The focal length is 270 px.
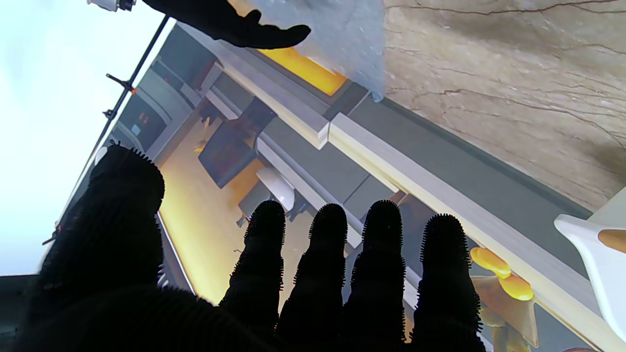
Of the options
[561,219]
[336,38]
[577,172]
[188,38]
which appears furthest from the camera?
[188,38]

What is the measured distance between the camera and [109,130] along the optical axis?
1162mm

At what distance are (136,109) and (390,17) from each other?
3.662 ft

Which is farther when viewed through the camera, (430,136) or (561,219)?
(430,136)

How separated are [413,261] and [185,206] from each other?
2.066ft

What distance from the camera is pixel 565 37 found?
7.35 inches

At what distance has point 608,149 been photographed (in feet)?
0.826

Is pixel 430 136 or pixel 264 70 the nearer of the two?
pixel 430 136

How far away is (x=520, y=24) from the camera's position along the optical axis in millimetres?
203

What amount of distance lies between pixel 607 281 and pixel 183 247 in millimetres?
791

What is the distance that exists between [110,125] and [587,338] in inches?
61.93

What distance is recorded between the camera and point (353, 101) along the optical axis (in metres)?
0.629

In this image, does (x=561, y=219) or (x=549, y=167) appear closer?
(x=561, y=219)

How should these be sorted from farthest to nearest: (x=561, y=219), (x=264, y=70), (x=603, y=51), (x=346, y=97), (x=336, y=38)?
(x=264, y=70) > (x=346, y=97) > (x=336, y=38) > (x=561, y=219) > (x=603, y=51)

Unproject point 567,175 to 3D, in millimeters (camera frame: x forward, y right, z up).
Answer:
(347, 345, 12)

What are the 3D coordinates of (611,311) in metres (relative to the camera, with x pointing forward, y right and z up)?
(0.235, 0.277, -0.115)

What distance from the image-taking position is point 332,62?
0.637 metres

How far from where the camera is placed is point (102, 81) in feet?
3.642

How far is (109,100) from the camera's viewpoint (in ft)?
3.865

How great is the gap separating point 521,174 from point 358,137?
296 mm

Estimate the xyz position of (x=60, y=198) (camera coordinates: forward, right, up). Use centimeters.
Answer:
(140.1, -130.3, -7.5)

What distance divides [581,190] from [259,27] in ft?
1.542

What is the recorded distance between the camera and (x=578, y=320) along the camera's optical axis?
1.163 ft
